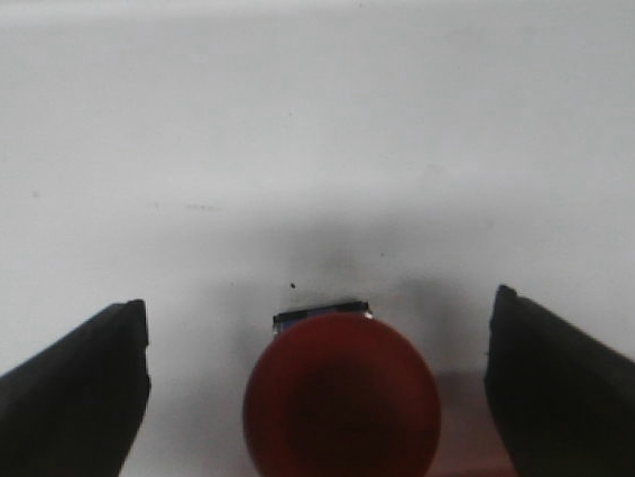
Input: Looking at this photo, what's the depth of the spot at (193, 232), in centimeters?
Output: ~19.1 cm.
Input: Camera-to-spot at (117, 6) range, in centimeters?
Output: ~20.1 cm.
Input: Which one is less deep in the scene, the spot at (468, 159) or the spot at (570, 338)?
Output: The spot at (570, 338).
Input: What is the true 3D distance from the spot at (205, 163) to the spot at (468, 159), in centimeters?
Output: ~9.4 cm.
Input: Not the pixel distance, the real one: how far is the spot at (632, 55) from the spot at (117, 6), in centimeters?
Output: ~19.3 cm.
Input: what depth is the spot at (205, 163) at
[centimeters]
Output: ~19.4 cm.
